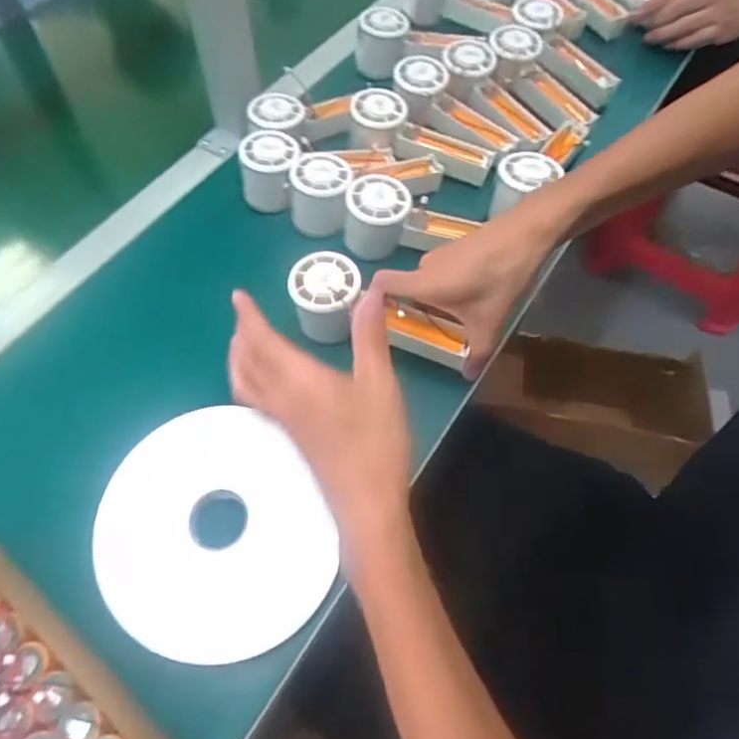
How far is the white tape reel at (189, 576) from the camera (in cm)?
39.1
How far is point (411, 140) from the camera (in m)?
0.551
